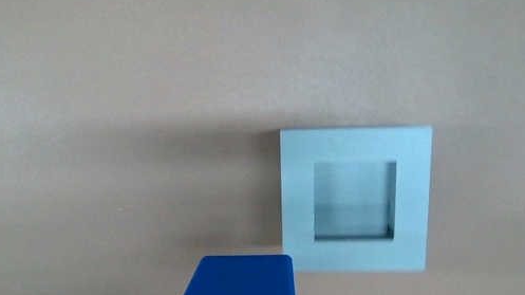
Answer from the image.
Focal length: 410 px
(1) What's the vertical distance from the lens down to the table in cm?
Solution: about 33.1 centimeters
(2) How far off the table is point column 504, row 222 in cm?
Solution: about 0.0 centimeters
